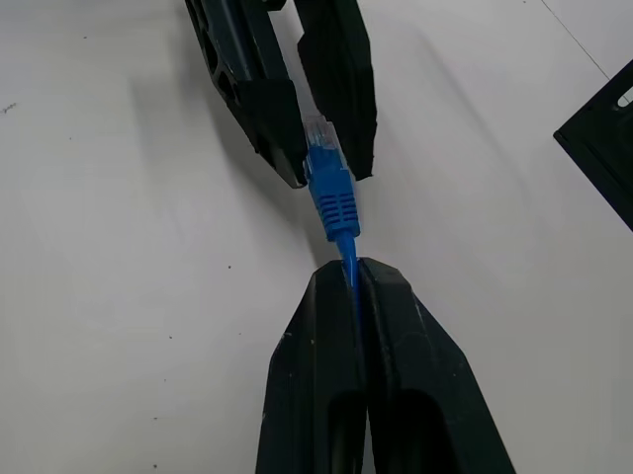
Along the viewing direction, how far away is the surface at (104,445)? Reply in plain English. It's 10.4cm away.
Given 30cm, is the surface at (226,338) nearer the camera than that? Yes
How far away does the surface at (30,458) sit from the point where this was shot? Reply in plain English. 10.0cm or so.
How far is the surface at (187,210) located from the surface at (52,442)? Reply in plain English. About 7.9cm.
How far is the surface at (227,239) away from the surface at (556,180)? Reply in plain English. Around 17.4cm.
